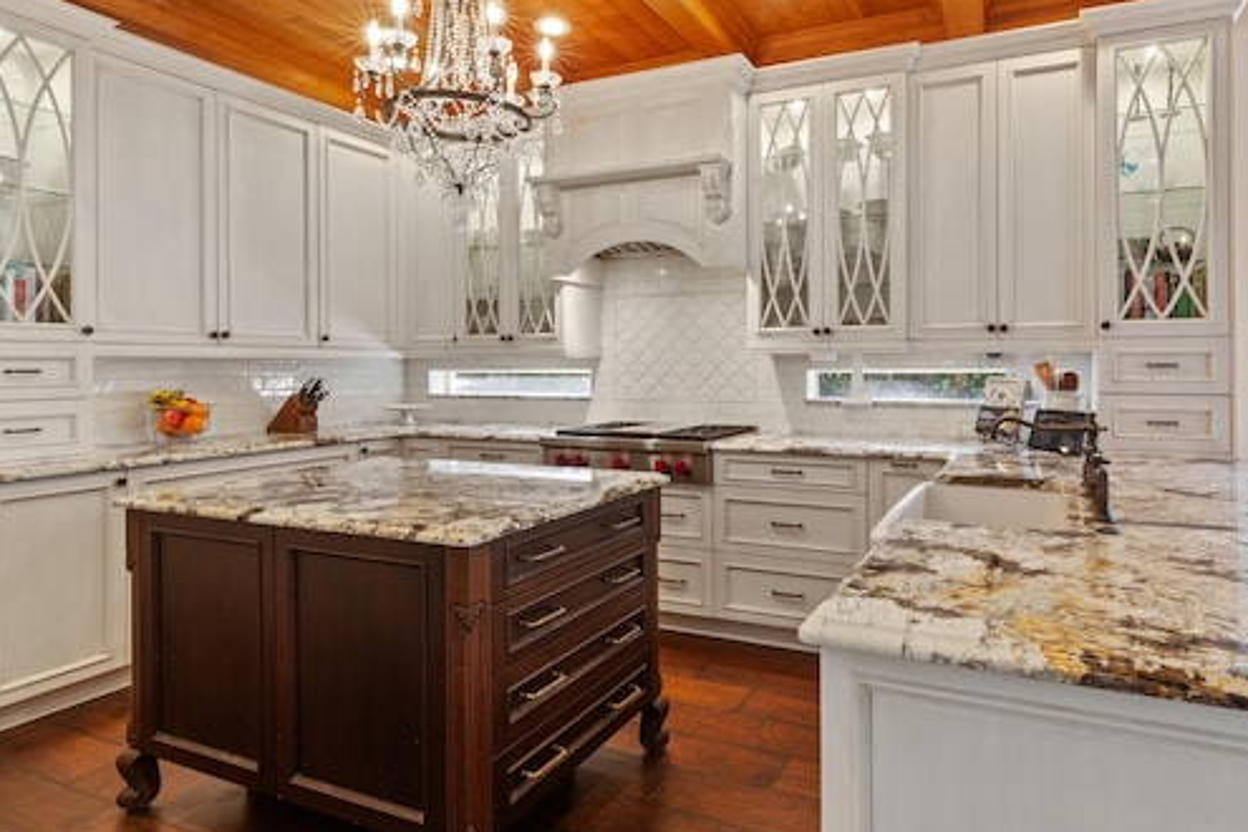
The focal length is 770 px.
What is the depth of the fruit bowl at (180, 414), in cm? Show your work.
Edge pixels: (151, 409), (211, 409)
Real span ≈ 27.1 cm
Span in the image = 211 − 151 = 60 px
Distance = focal length × real span ÷ span in the image = 770 × 27.1 ÷ 60 = 347.8 cm
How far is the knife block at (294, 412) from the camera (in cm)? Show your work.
Edge pixels: (266, 427), (316, 427)
Real span ≈ 26.4 cm
Span in the image = 316 − 266 = 50 px
Distance = focal length × real span ÷ span in the image = 770 × 26.4 ÷ 50 = 406.6 cm
